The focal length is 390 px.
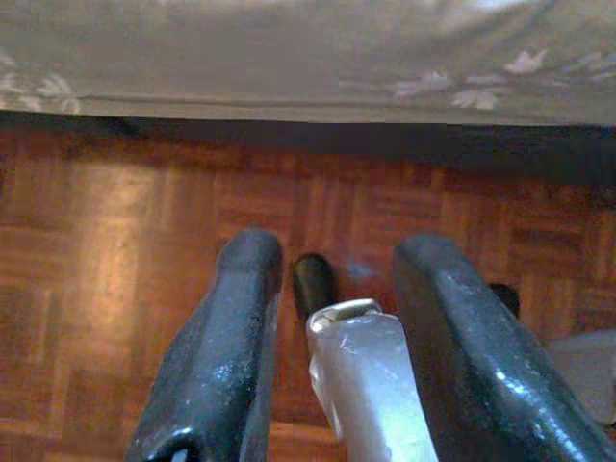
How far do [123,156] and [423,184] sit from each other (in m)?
0.528

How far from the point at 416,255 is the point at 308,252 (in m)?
0.588

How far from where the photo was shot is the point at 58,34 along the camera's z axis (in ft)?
1.051

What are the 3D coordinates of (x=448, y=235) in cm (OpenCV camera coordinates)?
(24.4, 1.0, 67.1)

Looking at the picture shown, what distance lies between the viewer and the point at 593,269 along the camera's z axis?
2.185 feet

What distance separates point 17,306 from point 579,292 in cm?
98.7

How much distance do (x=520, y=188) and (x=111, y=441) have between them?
842 mm

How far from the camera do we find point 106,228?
0.679 m

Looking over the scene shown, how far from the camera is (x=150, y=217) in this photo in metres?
0.679

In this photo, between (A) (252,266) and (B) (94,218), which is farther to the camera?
(B) (94,218)

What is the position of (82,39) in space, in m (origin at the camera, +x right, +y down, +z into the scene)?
(-0.190, -0.160, 0.324)

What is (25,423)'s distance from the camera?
2.219 feet

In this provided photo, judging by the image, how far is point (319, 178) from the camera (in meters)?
0.675

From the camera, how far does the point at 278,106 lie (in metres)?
0.393

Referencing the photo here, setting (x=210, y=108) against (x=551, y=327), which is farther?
(x=551, y=327)

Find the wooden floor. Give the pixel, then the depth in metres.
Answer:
(115,250), 0.678 metres

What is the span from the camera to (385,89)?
0.346 metres

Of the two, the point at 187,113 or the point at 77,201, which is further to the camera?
the point at 77,201
